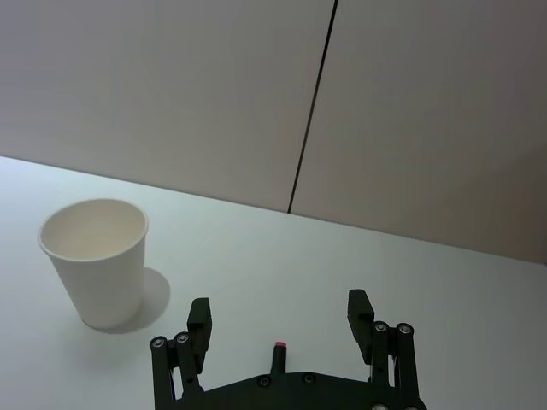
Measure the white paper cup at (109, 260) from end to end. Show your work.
Real size ≈ 13.0 cm
Endpoints: (77, 203), (138, 310)
Apparent size = √((138 − 77)² + (310 − 203)²) = 123 px
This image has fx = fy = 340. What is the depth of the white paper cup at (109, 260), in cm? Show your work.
Depth = focal length × real size / apparent size = 340 × 13.0 / 123 = 35.9 cm
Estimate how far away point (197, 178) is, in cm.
54.6
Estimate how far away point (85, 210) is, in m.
0.34
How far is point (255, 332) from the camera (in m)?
0.38
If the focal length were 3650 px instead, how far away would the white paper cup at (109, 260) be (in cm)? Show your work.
Depth = focal length × real size / apparent size = 3650 × 13.0 / 123 = 385.8 cm
